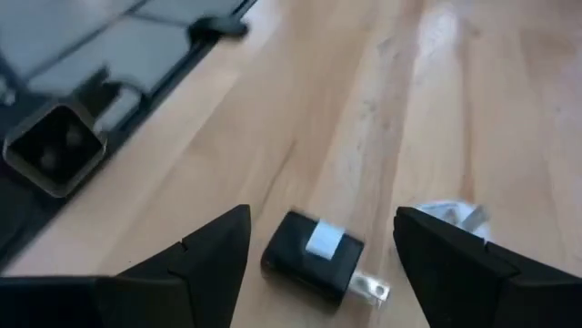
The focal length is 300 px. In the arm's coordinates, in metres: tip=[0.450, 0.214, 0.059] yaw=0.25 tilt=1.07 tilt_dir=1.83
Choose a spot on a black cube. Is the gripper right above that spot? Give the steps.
Black cube: at (313, 257)
Spot straight below the gripper: (317, 246)
Error right in the picture: about -0.002 m
Error up in the picture: about -0.005 m
Picture right, in the arm's axes = (cos(yaw), sin(yaw)) = (cos(0.25), sin(0.25)) = (0.969, 0.247)
Picture up, in the arm's axes = (-sin(yaw), cos(yaw)) = (-0.247, 0.969)
Move = error right * picture right + error up * picture up = -0.002 * (0.969, 0.247) + (-0.005) * (-0.247, 0.969) = (-0.001, -0.005) m
Goal = tip + move = (0.450, 0.214) + (-0.001, -0.005) = (0.449, 0.209) m
Distance to move = sqrt((-0.001)^2 + (-0.005)^2) = 0.005 m
Lined up (within 0.02 m)? 0.005 < 0.02, so yes
